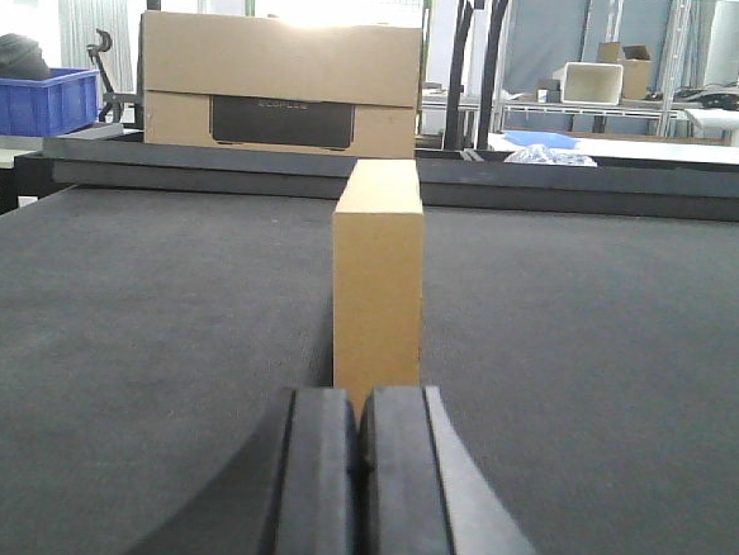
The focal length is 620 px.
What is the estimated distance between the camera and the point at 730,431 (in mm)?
449

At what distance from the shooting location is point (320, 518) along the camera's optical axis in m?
0.082

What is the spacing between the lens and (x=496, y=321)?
0.612 metres

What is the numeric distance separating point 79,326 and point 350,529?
51.5cm

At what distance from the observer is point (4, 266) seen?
2.183 feet

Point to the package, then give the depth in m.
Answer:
[378,279], 0.366 m

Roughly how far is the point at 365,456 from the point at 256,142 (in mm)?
996

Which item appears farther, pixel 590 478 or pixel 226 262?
pixel 226 262

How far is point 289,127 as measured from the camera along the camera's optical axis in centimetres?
103.7

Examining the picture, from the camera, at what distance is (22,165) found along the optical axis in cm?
139.4

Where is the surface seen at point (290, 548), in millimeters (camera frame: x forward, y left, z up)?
(77, 10, -33)

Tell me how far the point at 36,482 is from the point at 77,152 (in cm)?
79.4

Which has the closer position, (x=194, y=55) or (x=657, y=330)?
(x=657, y=330)

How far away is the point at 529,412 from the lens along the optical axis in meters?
0.456

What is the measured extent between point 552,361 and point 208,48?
75.4 centimetres

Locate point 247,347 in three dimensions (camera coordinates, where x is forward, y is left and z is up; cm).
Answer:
(51.6, 10.0, -5.8)

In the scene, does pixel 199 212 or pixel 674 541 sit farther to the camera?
pixel 199 212

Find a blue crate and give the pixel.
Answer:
(33, 99)

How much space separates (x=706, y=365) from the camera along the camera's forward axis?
0.548 meters
